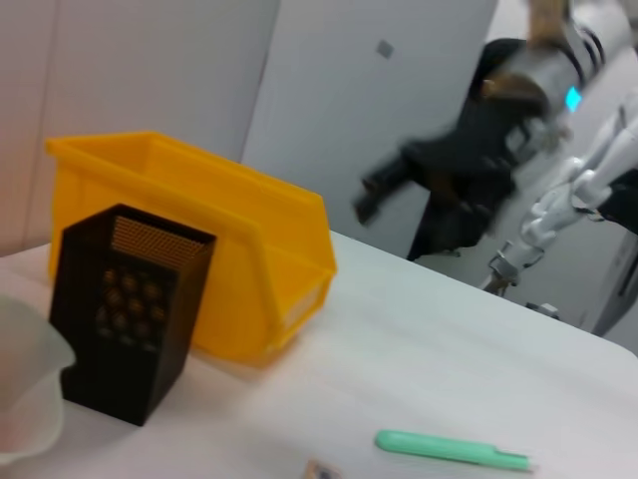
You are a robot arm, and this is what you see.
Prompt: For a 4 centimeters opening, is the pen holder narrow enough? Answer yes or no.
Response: no

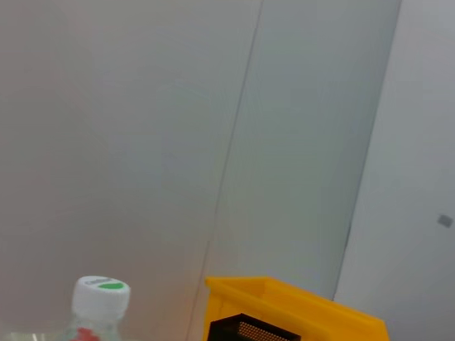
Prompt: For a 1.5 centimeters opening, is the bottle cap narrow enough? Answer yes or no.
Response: no

